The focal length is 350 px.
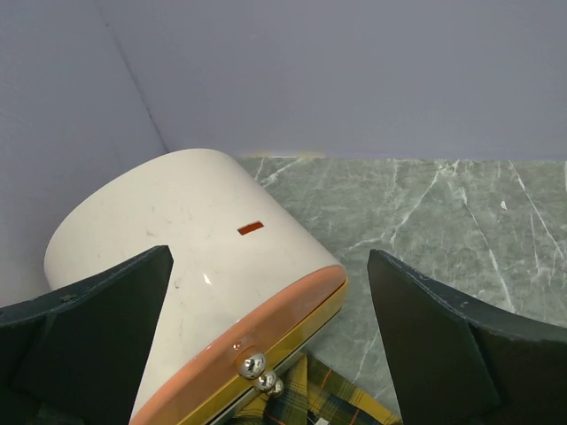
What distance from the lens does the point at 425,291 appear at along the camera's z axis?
0.314ft

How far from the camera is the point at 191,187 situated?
28.2 centimetres

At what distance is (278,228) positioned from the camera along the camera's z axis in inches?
10.85

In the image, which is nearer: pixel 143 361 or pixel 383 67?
pixel 143 361

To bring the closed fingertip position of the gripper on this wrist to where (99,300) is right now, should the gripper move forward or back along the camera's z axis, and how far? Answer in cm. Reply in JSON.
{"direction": "back", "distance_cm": 5.6}

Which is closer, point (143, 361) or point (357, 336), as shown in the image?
point (143, 361)

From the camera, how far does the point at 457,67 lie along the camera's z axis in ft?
1.48

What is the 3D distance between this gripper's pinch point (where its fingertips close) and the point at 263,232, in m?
0.12

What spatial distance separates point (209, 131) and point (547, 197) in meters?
0.56

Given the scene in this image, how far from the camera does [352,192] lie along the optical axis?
56.3 cm

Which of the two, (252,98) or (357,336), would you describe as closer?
(357,336)

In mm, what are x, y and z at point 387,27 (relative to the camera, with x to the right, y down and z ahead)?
(126, -225, 412)

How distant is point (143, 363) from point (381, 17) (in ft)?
1.42

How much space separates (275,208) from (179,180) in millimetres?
83

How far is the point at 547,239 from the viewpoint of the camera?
1.665 feet

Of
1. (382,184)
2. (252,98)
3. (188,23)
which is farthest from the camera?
(382,184)

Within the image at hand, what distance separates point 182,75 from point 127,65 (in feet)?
0.25

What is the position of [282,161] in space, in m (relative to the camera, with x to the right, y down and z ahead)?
(0.000, -0.092, 0.601)

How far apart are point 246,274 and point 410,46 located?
368 mm

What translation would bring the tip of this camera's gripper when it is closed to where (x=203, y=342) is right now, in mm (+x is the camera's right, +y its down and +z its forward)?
(-42, 60, 62)

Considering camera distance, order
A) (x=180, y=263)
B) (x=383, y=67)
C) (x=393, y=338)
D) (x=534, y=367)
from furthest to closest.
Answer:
(x=383, y=67)
(x=180, y=263)
(x=393, y=338)
(x=534, y=367)

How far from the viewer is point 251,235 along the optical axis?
0.856 feet

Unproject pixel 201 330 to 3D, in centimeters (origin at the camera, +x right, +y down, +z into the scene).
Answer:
(-5.0, 7.2, 21.6)

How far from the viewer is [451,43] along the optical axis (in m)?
0.42

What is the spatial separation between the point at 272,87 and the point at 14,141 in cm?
32.2

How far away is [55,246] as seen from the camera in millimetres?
280

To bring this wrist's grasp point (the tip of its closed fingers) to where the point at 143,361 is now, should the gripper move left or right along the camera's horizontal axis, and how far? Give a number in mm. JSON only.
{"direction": "left", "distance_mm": 44}
